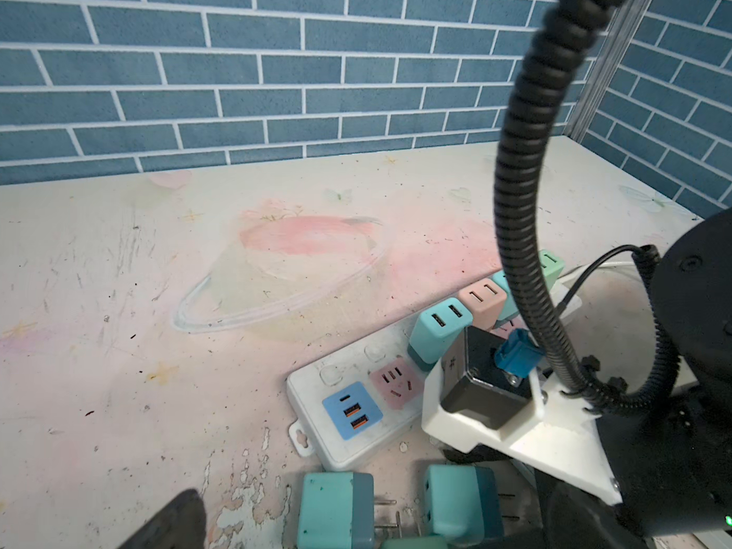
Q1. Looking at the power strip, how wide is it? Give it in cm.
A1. about 8.0cm

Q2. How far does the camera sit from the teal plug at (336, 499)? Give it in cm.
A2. about 22.6cm

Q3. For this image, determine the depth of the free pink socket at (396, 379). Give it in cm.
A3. about 28.5cm

